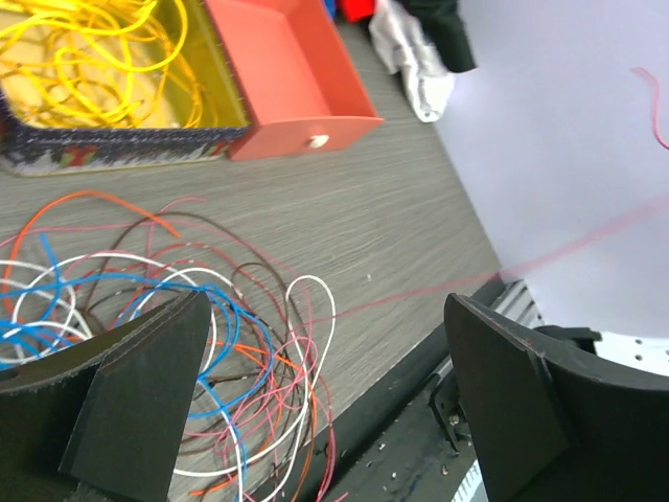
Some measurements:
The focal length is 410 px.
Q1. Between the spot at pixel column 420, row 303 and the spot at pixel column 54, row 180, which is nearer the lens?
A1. the spot at pixel column 54, row 180

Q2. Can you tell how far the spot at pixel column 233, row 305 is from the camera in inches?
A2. 12.9 inches

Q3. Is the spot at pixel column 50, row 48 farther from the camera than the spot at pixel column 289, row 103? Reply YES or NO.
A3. NO

